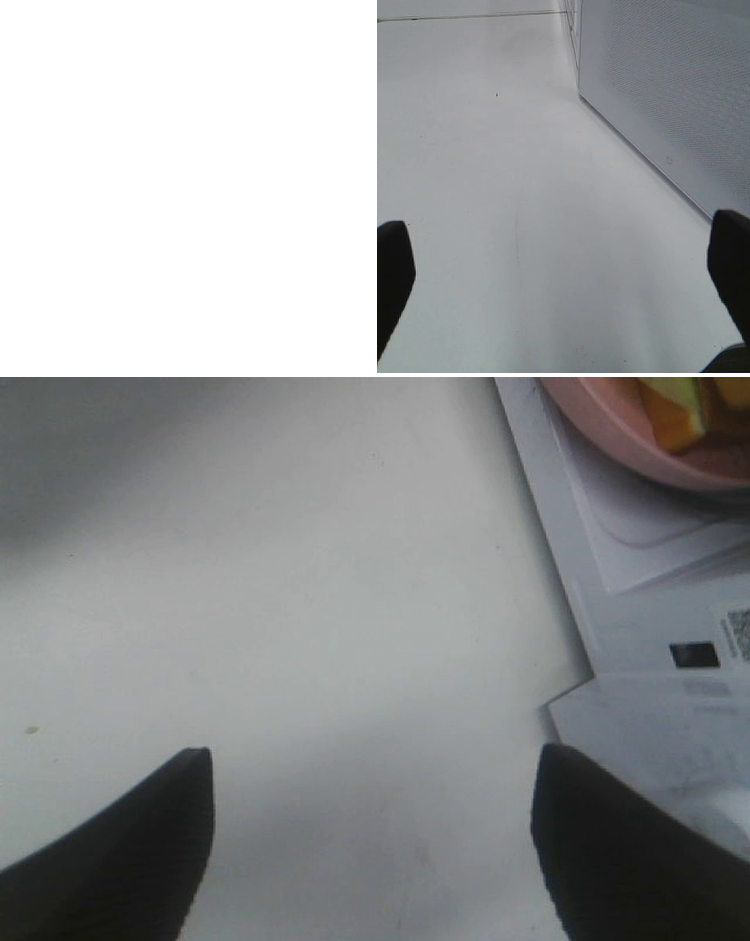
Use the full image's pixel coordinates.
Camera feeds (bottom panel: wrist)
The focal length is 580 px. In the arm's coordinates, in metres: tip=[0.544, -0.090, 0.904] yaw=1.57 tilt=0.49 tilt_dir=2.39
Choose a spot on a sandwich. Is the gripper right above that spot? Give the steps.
Sandwich: pixel (672, 413)
Where the gripper would land: (246, 700)
Gap right in the picture: about 0.194 m
Gap up in the picture: about 0.139 m
Picture right, in the arm's axes = (cos(yaw), sin(yaw)) = (cos(1.57), sin(1.57)) = (0.001, 1.000)
Picture up, in the arm's axes = (-sin(yaw), cos(yaw)) = (-1.000, 0.001)
Move = gap right * picture right + gap up * picture up = 0.194 * (0.001, 1.000) + 0.139 * (-1.000, 0.001) = (-0.139, 0.194) m
Target = tip + move = (0.544, -0.090) + (-0.139, 0.194) = (0.405, 0.104) m
Length of the move = sqrt((-0.139)^2 + 0.194^2) = 0.239 m
Lined up (within 0.02 m)? 0.239 >= 0.02, so no
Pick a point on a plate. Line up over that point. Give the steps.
Plate: pixel (634, 436)
Where the gripper would land: (246, 700)
Gap right in the picture: about 0.149 m
Gap up in the picture: about 0.116 m
Picture right, in the arm's axes = (cos(yaw), sin(yaw)) = (cos(1.57), sin(1.57)) = (0.001, 1.000)
Picture up, in the arm's axes = (-sin(yaw), cos(yaw)) = (-1.000, 0.001)
Move = gap right * picture right + gap up * picture up = 0.149 * (0.001, 1.000) + 0.116 * (-1.000, 0.001) = (-0.116, 0.149) m
Target = tip + move = (0.544, -0.090) + (-0.116, 0.149) = (0.428, 0.059) m
Length of the move = sqrt((-0.116)^2 + 0.149^2) = 0.189 m
Lined up before the move (within 0.02 m)? 0.189 >= 0.02, so no
